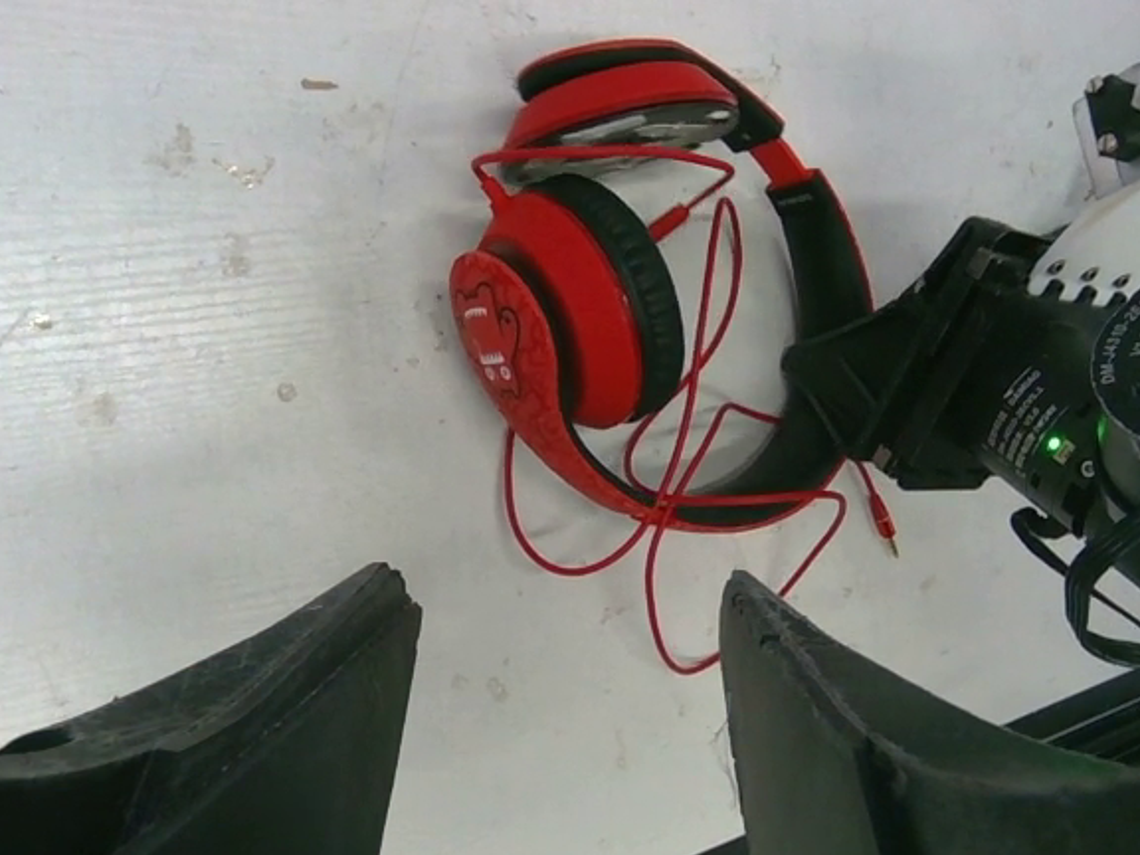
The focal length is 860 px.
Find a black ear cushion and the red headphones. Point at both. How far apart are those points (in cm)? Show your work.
Black ear cushion: pixel (578, 192), depth ≈ 28.6 cm
Red headphones: pixel (561, 287), depth ≈ 28.0 cm
Gap in the image plane ≈ 3.4 cm
Depth gap = 28.6 − 28.0 = 0.6 cm
Distance = √(gap in the image plane² + depth gap²) = √(3.4² + 0.6²) = 3.5 cm
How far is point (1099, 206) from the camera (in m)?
0.274
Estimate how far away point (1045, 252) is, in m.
0.284
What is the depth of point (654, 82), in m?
0.291
